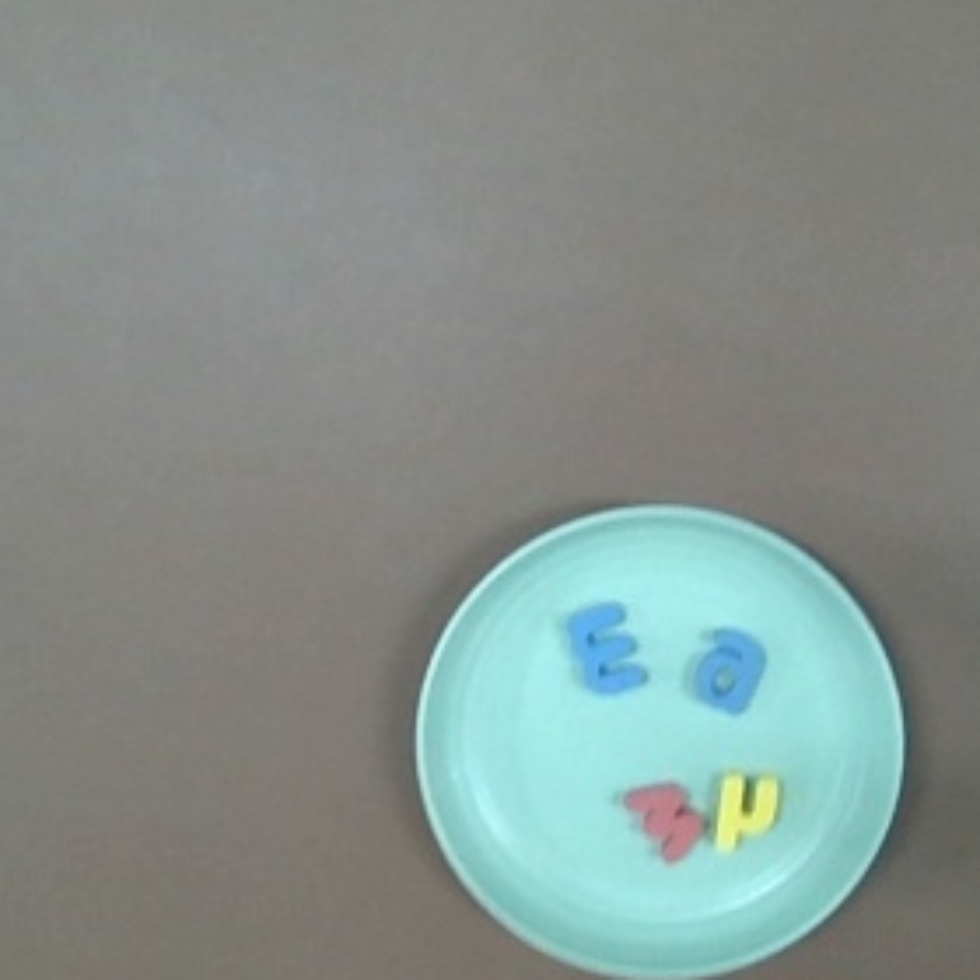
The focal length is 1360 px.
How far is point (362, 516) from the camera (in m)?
0.580
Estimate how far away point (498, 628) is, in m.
0.575
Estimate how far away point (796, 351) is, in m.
0.556
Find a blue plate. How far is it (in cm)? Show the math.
Pixel: (649, 656)
Edges: (418, 743), (904, 743)
Span in pixels = 904 - 418 = 486 px
Physical span ≈ 20.0 cm
Distance from the camera = focal length × physical span / span in pixels = 1360 × 20.0 / 486 = 56.0 cm
